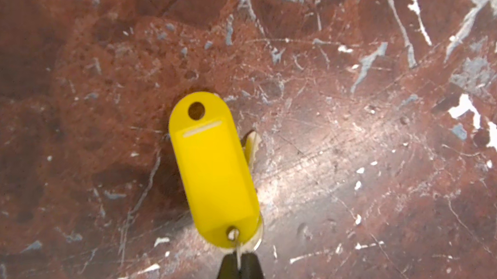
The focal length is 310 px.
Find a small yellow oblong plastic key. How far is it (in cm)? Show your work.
Position in the image: (213, 168)
Edges: (182, 179), (246, 161)
Span in pixels = sqrt((246 - 182)^2 + (179 - 161)^2) = 66 px
Real span: about 2.1 cm
Distance = focal length * real span / span in pixels = 310 * 2.1 / 66 = 9.9 cm
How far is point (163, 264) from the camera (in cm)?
11.9
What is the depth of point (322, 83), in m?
0.118
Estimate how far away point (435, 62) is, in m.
0.125
